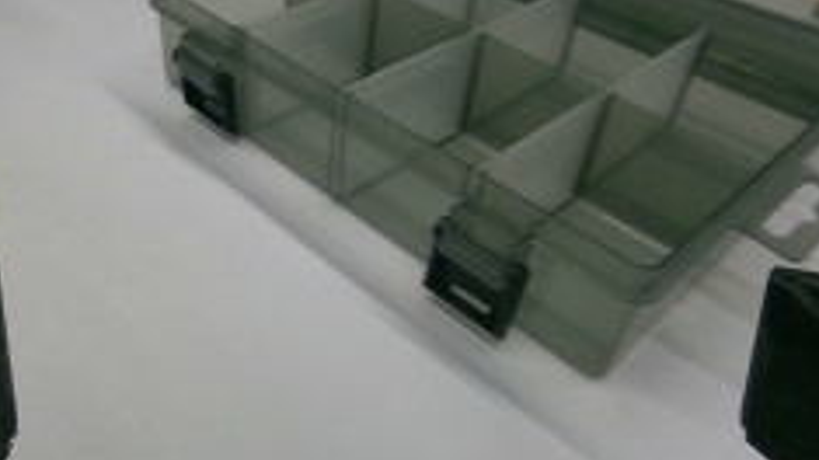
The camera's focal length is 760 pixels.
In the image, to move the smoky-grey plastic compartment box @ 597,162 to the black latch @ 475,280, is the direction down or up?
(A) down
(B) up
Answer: (A) down
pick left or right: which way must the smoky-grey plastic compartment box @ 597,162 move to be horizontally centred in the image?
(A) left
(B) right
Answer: (A) left
